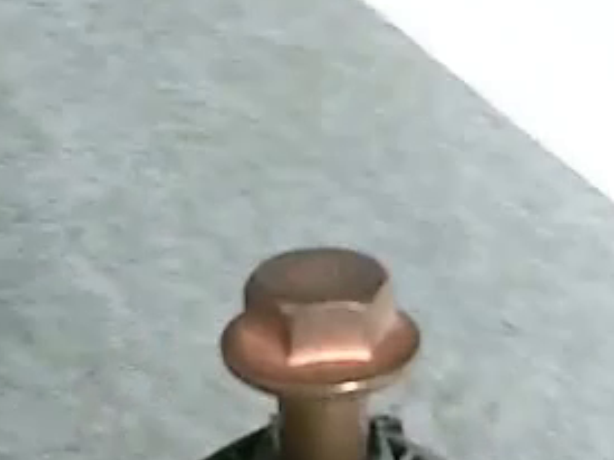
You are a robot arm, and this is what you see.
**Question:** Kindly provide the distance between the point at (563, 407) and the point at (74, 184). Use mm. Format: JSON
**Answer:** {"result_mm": 229}

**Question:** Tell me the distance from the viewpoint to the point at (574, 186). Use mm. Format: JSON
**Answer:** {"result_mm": 524}

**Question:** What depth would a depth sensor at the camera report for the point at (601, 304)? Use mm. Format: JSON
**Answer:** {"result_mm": 475}

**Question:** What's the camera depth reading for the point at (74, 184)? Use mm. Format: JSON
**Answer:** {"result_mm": 430}

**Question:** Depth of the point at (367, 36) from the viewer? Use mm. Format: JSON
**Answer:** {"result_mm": 553}

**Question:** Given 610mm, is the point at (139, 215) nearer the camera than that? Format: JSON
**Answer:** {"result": true}

